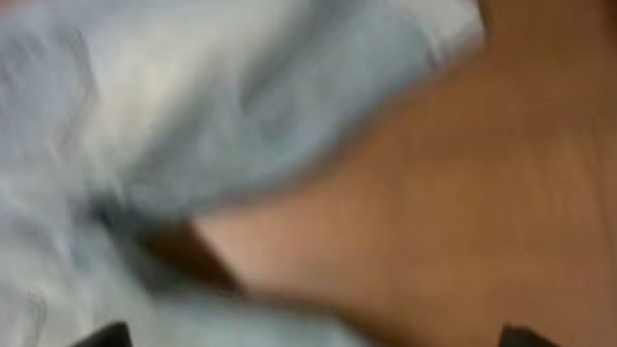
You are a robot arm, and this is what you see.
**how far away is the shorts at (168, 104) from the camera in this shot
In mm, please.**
Approx. 334 millimetres.

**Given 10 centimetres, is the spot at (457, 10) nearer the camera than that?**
No.

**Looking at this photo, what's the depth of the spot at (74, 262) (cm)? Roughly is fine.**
Approx. 35 centimetres.

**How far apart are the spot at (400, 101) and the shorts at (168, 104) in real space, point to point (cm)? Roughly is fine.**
Approx. 18 centimetres.

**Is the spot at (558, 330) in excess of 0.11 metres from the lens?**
Yes.

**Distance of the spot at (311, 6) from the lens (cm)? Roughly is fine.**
Approx. 30 centimetres.

